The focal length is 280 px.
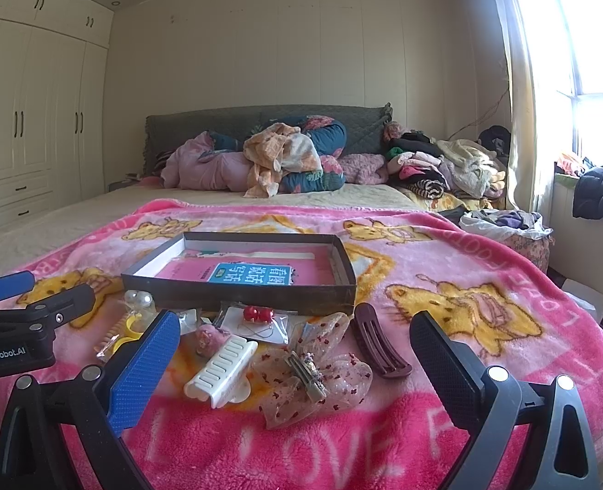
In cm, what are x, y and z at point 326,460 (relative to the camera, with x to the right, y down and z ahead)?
(1.9, 15.0, 15.4)

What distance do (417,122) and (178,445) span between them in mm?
2685

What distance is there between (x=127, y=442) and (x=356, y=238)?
0.574m

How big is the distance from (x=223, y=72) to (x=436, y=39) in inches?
81.34

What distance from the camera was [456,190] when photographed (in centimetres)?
161.4

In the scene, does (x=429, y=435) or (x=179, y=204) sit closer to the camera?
(x=429, y=435)

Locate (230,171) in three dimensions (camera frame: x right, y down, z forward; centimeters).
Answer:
(-37.2, -38.6, 141.7)

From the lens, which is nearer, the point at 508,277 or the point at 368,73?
the point at 508,277

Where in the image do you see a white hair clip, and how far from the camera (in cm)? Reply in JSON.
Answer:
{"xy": [222, 368], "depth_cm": 20.3}

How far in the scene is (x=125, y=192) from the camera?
1.528m

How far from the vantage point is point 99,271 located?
39.2cm

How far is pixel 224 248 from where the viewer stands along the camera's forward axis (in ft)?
1.744

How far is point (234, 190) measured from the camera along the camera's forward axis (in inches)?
57.09

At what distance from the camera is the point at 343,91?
2190mm

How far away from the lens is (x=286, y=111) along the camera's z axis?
2.154m

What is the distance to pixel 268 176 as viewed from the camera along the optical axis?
1.341 metres

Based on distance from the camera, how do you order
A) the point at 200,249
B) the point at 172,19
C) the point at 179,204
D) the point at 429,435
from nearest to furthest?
the point at 429,435
the point at 200,249
the point at 179,204
the point at 172,19

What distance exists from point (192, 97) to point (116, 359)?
9.041 ft
